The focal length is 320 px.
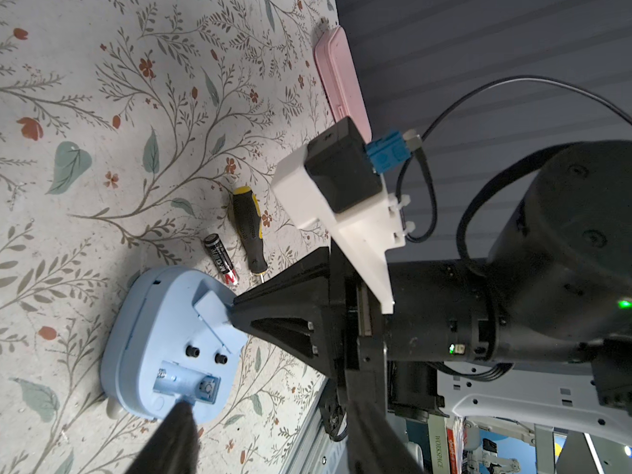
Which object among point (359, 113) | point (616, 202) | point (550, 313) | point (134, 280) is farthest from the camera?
point (359, 113)

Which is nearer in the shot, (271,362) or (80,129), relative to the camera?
(80,129)

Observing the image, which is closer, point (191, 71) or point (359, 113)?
point (191, 71)

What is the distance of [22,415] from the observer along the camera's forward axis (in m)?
0.14

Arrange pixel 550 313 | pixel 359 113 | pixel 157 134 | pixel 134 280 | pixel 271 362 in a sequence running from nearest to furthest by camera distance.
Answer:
pixel 550 313, pixel 134 280, pixel 157 134, pixel 271 362, pixel 359 113

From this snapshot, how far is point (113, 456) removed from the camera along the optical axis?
18.3 centimetres

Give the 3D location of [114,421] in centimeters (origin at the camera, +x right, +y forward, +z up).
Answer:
(-12.6, 18.5, -10.8)

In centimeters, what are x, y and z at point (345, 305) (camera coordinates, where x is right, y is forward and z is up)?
(1.4, 18.0, -3.5)

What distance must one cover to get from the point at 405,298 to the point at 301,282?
59 millimetres

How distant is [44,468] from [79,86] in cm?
20.0

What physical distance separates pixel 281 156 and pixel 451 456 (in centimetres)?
83.5

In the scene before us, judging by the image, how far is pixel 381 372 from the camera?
164 mm

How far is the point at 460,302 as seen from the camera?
180mm

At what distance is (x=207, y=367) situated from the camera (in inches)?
8.29

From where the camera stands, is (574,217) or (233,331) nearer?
(574,217)

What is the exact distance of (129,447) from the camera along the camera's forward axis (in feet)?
0.63

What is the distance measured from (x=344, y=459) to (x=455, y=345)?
1.410ft

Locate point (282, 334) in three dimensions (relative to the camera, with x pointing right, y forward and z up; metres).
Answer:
(-0.024, 0.214, -0.061)

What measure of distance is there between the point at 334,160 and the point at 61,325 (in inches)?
6.63

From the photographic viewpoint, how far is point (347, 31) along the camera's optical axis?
634 millimetres

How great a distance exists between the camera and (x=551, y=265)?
0.437 feet

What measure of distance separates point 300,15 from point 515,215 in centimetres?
42.2

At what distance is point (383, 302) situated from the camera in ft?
0.56
